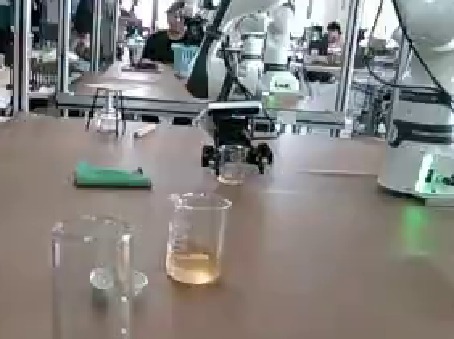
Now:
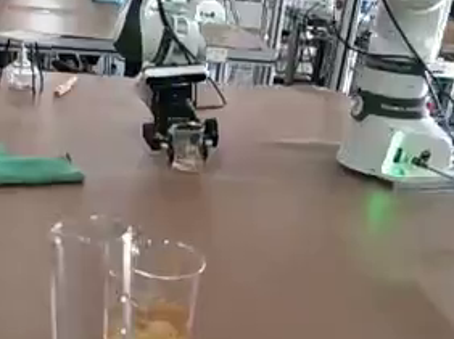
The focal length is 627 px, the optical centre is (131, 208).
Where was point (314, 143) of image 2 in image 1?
[362, 174]
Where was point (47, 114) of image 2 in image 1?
[127, 148]
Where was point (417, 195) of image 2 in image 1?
[448, 210]
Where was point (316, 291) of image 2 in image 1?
[334, 257]
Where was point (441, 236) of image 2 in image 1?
out of view
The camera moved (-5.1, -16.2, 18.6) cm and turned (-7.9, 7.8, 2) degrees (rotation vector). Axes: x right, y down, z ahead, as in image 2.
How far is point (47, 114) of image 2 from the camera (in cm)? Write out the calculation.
In image 1: (127, 148)
Lens distortion: small
Without the rotation = (127, 148) rotated by (7.9, -7.8, -2) degrees = (36, 59)
Disparity in y = 59 − 114 = -55 px
Pixels from centre = 59 − 208 = -149 px
Depth = (focal length × move down − pixels from centre × move ahead) / disparity = (627 × (-16.2) − (-149) × 18.6) / (-55) = (-10157.4 − (-2771.4)) / (-55) = -7386 / (-55) = 134.3 cm
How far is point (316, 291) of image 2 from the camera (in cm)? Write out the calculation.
In image 1: (334, 257)
Lens distortion: small
Without the rotation = (334, 257) rotated by (7.9, -7.8, -2) degrees = (243, 165)
Disparity in y = 165 − 291 = -126 px
Pixels from centre = 165 − 208 = -43 px
Depth = (focal length × move down − pixels from centre × move ahead) / disparity = (627 × (-16.2) − (-43) × 18.6) / (-126) = (-10157.4 − (-799.8)) / (-126) = -9357.6 / (-126) = 74.3 cm
